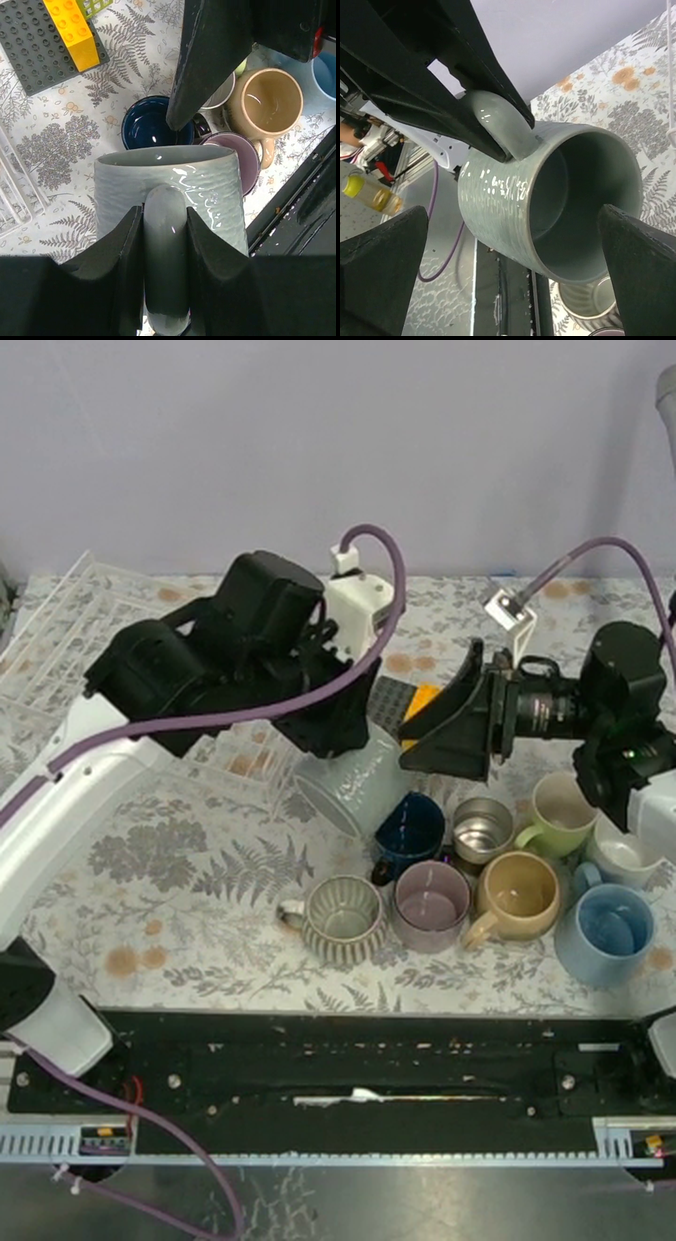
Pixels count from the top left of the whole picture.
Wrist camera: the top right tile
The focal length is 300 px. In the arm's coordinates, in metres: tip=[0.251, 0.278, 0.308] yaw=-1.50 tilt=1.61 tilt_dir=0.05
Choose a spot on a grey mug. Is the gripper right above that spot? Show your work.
Grey mug: at (551, 203)
Spot straight below the gripper: (519, 212)
Gap right in the image ≈ -0.022 m (measured parallel to the ground, though from here the point appears right of the landing spot)
Gap up in the image ≈ 0.056 m
Image right, in the arm's axes = (cos(yaw), sin(yaw)) = (cos(-1.50), sin(-1.50)) = (0.071, -0.997)
Image up, in the arm's axes = (-sin(yaw), cos(yaw)) = (0.997, 0.071)
Move = gap right × image right + gap up × image up = -0.022 × (0.071, -0.997) + 0.056 × (0.997, 0.071) = (0.054, 0.026) m
Goal = tip + move = (0.251, 0.278) + (0.054, 0.026) = (0.305, 0.304) m
Length of the move = √(0.054² + 0.026²) = 0.060 m
Lined up (within 0.02 m)? 0.060 ≥ 0.02, so no
